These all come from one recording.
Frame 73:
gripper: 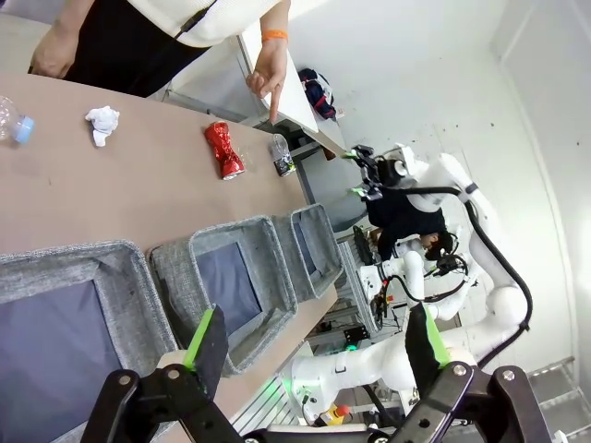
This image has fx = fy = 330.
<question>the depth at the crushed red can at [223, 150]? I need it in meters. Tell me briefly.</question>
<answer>0.71 meters.</answer>
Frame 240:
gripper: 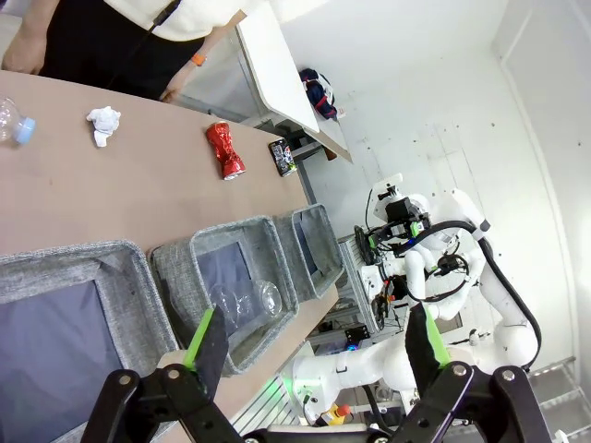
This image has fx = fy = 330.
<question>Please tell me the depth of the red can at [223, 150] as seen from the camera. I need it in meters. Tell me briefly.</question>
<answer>Roughly 0.71 meters from the viewpoint.</answer>
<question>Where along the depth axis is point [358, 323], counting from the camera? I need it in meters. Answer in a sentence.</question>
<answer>That's 2.10 meters.</answer>
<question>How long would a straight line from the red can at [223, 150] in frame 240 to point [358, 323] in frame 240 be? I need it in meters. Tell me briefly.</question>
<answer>Estimated: 1.69 meters.</answer>
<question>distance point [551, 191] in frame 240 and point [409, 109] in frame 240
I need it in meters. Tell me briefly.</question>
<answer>Roughly 1.74 meters in a straight line.</answer>
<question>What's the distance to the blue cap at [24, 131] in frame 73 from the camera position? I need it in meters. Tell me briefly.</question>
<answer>Approximately 0.29 meters.</answer>
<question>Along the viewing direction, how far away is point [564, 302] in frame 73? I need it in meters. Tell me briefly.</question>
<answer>Approximately 2.86 meters.</answer>
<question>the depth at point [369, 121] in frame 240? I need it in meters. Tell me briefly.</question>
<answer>3.39 meters.</answer>
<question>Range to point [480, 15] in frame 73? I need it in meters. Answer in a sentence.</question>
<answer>Its depth is about 2.10 meters.</answer>
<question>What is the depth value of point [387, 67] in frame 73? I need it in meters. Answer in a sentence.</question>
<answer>Its depth is about 2.93 meters.</answer>
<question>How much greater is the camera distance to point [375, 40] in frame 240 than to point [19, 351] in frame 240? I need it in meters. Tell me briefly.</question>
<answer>2.10 meters behind.</answer>
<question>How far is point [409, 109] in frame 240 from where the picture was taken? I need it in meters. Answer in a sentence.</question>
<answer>That's 3.22 meters.</answer>
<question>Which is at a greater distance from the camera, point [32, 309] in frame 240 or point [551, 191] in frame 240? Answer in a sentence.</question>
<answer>Point [551, 191] in frame 240 is the farther one.</answer>
